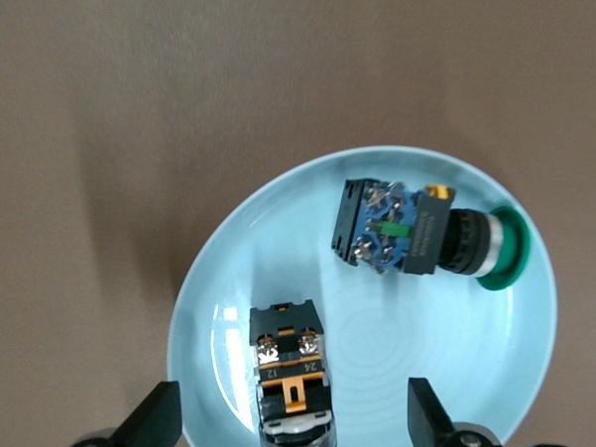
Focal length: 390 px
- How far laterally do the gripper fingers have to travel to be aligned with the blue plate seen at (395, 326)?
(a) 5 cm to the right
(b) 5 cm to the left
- a
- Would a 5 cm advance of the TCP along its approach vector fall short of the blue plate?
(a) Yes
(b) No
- b
